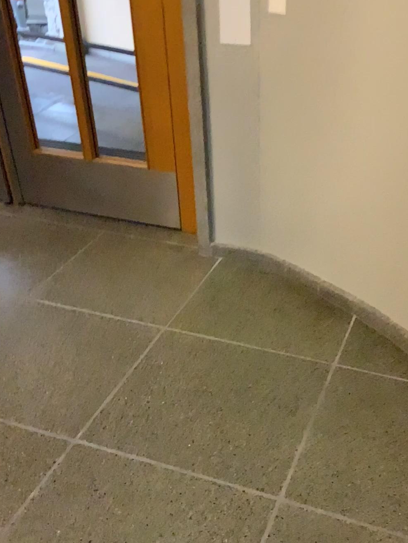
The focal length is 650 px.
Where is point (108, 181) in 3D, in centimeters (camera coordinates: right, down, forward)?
(-50, -47, 349)

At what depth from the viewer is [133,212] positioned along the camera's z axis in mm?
3483

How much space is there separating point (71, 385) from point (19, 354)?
0.32m

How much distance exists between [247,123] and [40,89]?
6.05ft

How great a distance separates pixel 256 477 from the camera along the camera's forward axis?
6.64ft

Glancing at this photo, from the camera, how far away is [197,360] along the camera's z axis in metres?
2.55

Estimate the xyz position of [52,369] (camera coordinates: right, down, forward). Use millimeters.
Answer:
(-584, 382, 2547)

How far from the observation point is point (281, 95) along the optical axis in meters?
2.65

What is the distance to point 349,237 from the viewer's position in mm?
2615

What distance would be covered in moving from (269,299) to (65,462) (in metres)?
1.19

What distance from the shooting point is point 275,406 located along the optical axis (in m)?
2.29

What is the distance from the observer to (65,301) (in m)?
2.96

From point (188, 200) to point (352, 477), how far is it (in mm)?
1734

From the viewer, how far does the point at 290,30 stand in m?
2.49

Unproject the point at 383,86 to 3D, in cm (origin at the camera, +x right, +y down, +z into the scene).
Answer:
(61, -63, 223)

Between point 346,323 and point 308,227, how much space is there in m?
0.44

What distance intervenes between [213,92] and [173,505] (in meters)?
1.71

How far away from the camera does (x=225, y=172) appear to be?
2983 mm

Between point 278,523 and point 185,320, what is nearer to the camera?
point 278,523
